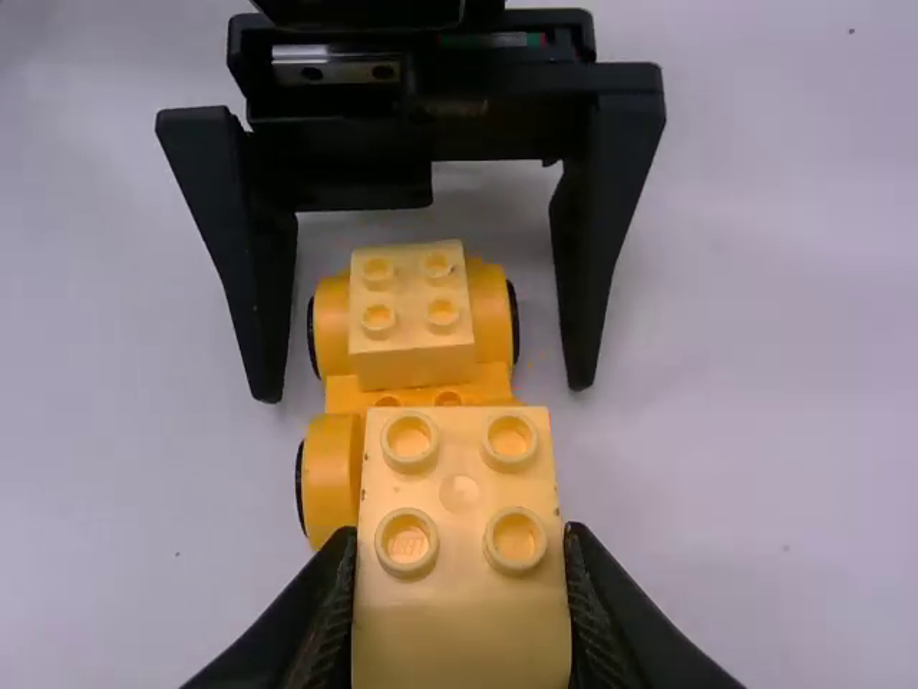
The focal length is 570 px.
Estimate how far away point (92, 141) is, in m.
0.258
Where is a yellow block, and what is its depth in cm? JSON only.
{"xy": [461, 596], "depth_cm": 8.4}
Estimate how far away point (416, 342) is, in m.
0.143
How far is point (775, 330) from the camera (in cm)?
19.0
